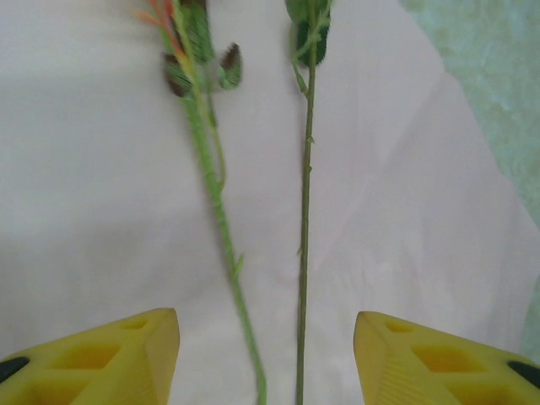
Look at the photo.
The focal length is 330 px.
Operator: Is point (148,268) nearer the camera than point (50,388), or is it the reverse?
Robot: It looks like point (50,388) is nearer.
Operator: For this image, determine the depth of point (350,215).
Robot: Somewhere near 24.8 cm.
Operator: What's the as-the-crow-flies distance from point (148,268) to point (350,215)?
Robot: Approximately 14.7 cm.
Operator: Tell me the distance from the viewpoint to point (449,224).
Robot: Depth: 30.3 cm.
